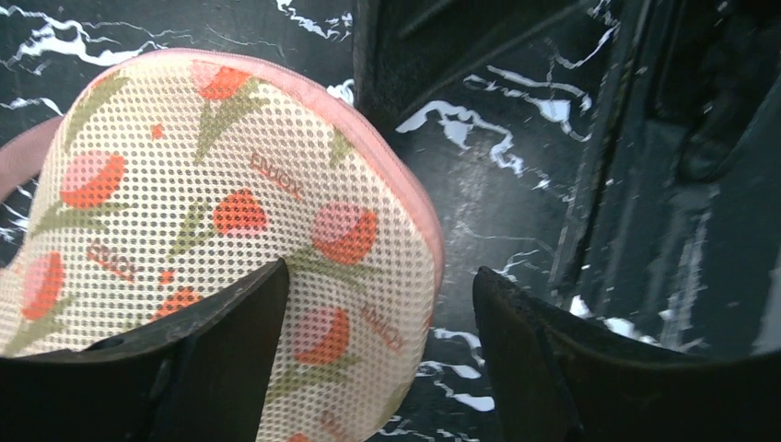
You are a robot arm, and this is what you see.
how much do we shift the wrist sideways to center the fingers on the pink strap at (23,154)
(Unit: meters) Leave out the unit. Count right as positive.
-0.198
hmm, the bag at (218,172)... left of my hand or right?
left
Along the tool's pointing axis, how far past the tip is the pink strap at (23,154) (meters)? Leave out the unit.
0.087
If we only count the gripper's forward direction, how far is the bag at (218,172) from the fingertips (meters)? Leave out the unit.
0.026
